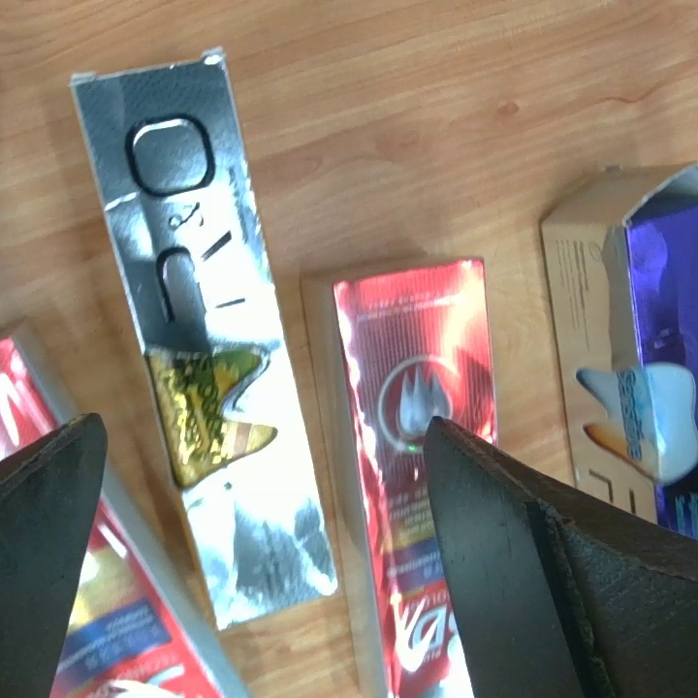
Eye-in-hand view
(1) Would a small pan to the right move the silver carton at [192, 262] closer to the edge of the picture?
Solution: yes
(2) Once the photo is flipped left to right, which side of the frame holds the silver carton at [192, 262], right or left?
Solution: right
